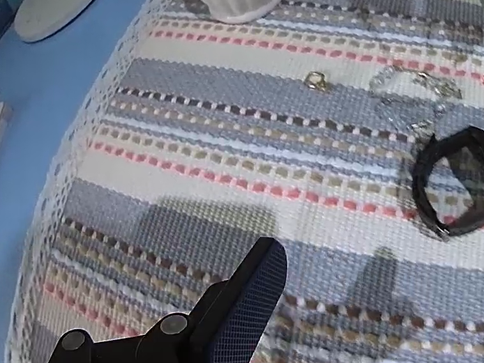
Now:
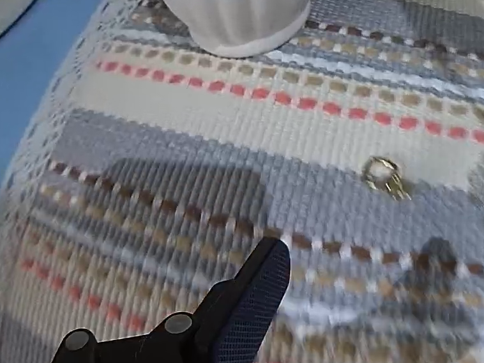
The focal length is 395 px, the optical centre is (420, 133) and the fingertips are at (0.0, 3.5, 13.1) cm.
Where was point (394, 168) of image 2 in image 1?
[323, 77]
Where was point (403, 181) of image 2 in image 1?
[327, 83]
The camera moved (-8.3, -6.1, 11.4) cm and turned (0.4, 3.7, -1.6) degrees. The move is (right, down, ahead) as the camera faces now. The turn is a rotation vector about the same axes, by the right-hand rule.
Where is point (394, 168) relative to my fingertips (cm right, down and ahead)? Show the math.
Same point in image 1: (323, 77)
Lens distortion: small
With the camera's turn undone = (323, 77) rotated by (-0.4, -3.7, 1.6) degrees = (297, 76)
Disparity in x = 297 - 394 = -97 px
Pixels from centre = 297 - 420 = -123 px
Depth = (focal length * move right - pixels from centre * move ahead) / disparity = (395 * (-8.3) - (-123) * 11.4) / (-97) = (-3278.5 - (-1402.2)) / (-97) = -1876.3 / (-97) = 19.3 cm
Right of the camera = (x - centre x) * depth / focal length = (394 - 420) * 19.3 / 395 = -1.3 cm
Down from the camera = (y - centre y) * depth / focal length = (168 - 133) * 19.3 / 395 = 1.7 cm
Offset = (right, down, depth) - fingertips = (-1.3, 1.7, 19.3) - (0.0, 3.5, 13.1) = (-1.3, -1.8, 6.2) cm
Would the fingertips close on that exact spot? no
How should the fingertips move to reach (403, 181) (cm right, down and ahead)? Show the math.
Same point in image 1: (327, 83)
Lens distortion: small
With the camera's turn undone = (327, 83) rotated by (-0.4, -3.7, 1.6) degrees = (301, 82)
Disparity in x = 301 - 403 = -102 px
Pixels from centre = 301 - 420 = -119 px
Depth = (focal length * move right - pixels from centre * move ahead) / disparity = (395 * (-8.3) - (-119) * 11.4) / (-102) = (-3278.5 - (-1356.6)) / (-102) = -1921.9 / (-102) = 18.8 cm
Right of the camera = (x - centre x) * depth / focal length = (403 - 420) * 18.8 / 395 = -0.8 cm
Down from the camera = (y - centre y) * depth / focal length = (181 - 133) * 18.8 / 395 = 2.3 cm
Offset = (right, down, depth) - fingertips = (-0.8, 2.3, 18.8) - (0.0, 3.5, 13.1) = (-0.8, -1.2, 5.7) cm
Would the fingertips close on that exact spot? no
